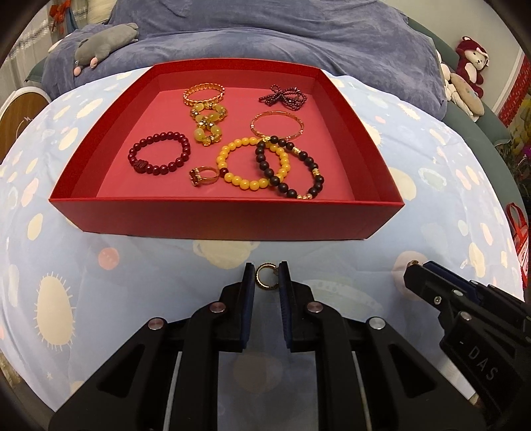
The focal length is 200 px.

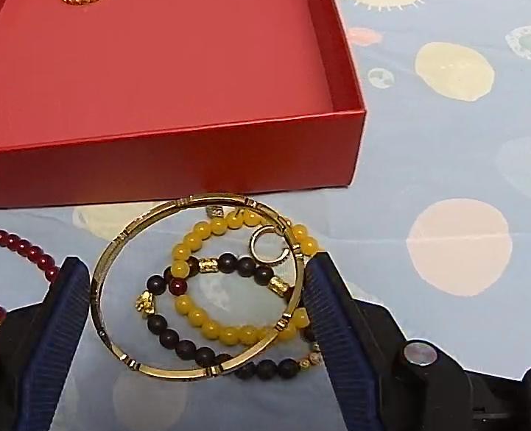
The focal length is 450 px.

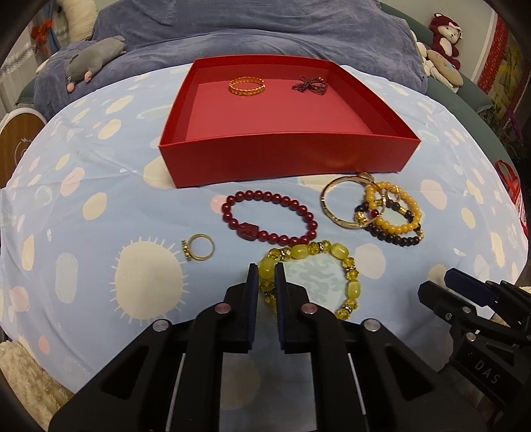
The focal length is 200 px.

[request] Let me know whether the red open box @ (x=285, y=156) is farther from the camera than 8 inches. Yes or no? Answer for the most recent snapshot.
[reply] No.
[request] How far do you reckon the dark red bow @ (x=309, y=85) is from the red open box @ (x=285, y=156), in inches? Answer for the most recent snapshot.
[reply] About 8.6 inches.
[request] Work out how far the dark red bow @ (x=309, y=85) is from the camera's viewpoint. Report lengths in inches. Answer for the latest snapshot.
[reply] Depth: 11.1 inches.
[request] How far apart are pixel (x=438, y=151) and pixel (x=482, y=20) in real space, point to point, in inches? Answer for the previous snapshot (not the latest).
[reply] They're about 4.5 inches apart.
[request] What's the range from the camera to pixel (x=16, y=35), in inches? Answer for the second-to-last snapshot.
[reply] 10.7 inches from the camera.
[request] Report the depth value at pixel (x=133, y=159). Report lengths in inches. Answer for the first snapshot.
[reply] The depth is 6.2 inches.
